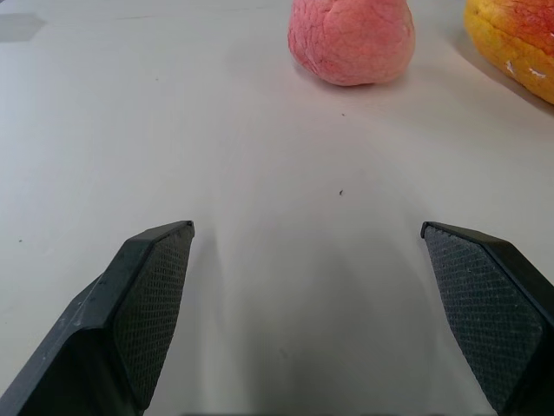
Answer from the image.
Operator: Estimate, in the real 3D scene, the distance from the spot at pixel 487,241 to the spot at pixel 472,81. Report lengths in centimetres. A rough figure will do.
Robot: Approximately 15 centimetres.
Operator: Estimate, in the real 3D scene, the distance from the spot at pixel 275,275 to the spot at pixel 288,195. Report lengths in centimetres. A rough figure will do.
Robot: Approximately 3 centimetres.
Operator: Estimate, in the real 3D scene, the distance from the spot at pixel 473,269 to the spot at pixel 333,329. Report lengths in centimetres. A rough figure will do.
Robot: Approximately 4 centimetres.
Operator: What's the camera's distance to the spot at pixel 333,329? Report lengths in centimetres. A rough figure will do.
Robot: Approximately 10 centimetres.
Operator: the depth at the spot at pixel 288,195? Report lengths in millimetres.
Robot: Approximately 135 millimetres.
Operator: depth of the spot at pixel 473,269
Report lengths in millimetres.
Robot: Approximately 76 millimetres.
